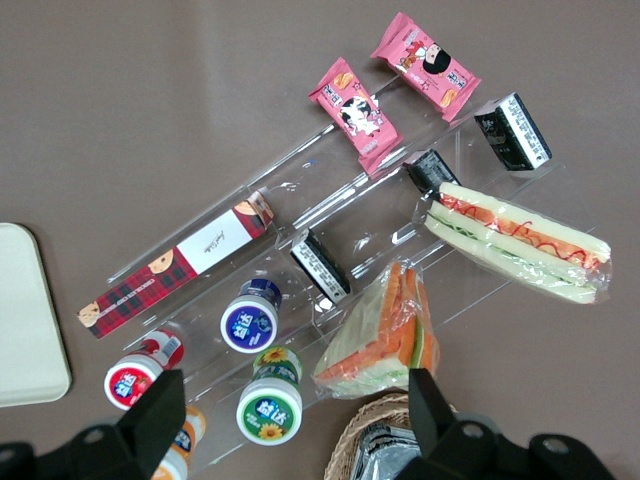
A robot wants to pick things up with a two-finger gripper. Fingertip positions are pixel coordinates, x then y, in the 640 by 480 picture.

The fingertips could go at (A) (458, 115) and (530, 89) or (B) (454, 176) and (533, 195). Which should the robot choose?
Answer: A

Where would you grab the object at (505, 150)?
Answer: [[482, 154], [541, 126]]

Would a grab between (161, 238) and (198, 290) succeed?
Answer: Yes

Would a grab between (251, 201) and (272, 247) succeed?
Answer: No

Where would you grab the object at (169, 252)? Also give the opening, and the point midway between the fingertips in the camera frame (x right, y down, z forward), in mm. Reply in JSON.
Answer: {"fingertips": [[164, 243], [196, 286]], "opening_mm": 62, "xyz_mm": [-170, 29, 453]}

